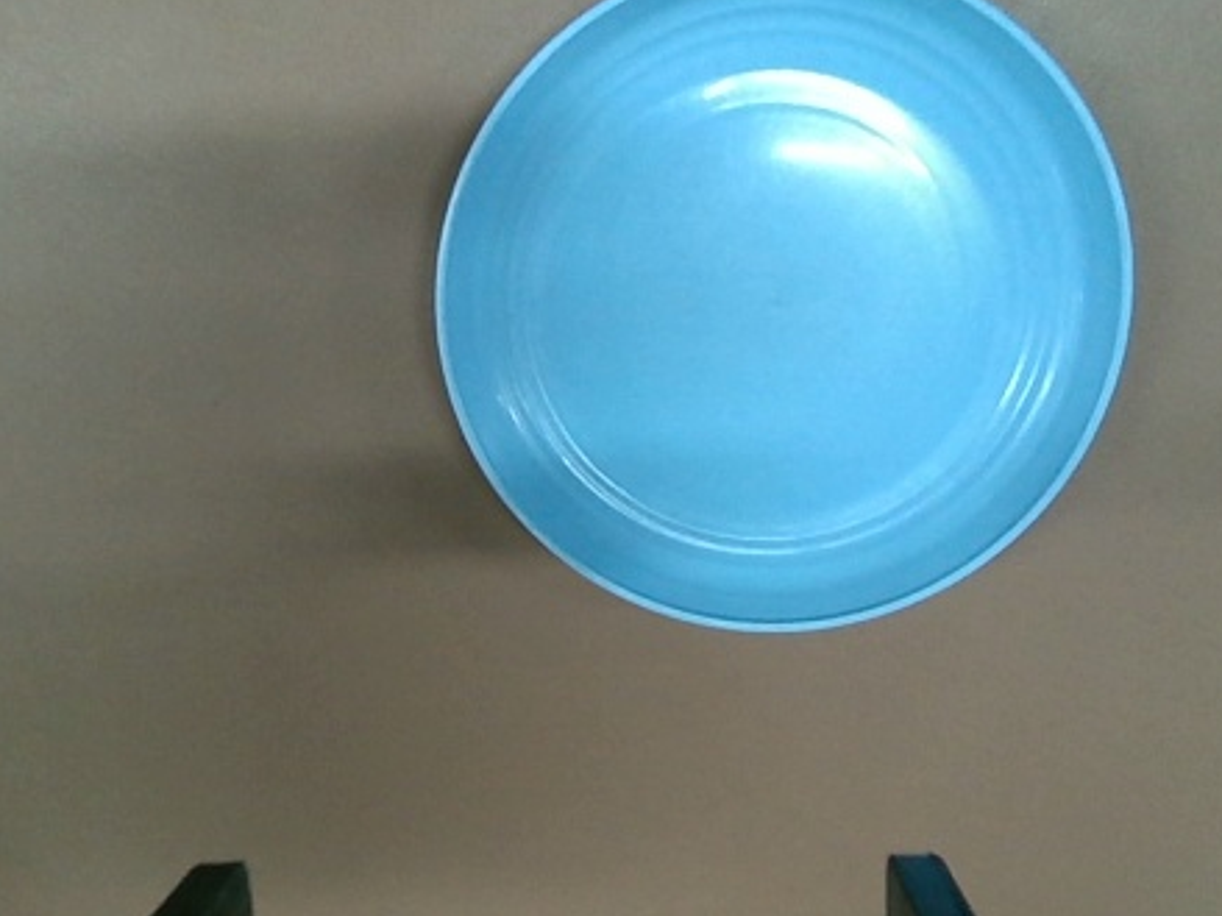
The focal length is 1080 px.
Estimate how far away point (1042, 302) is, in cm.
31.6
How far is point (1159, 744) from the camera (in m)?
0.377
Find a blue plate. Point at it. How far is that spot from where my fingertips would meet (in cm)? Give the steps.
Where the fingertips would meet: pixel (572, 872), depth ~ 16.4 cm
Blue plate: pixel (783, 285), depth ~ 32.3 cm
Ahead = object depth - fingertip depth = 32.3 - 16.4 = 15.9 cm
Right of the fingertips ~ 5.3 cm
Down from the fingertips ~ -11.8 cm
Straight-line distance = sqrt(ahead**2 + right**2 + down**2) = sqrt(15.9**2 + 5.3**2 + (-11.8)**2) = 20.5 cm
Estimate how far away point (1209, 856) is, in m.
0.392
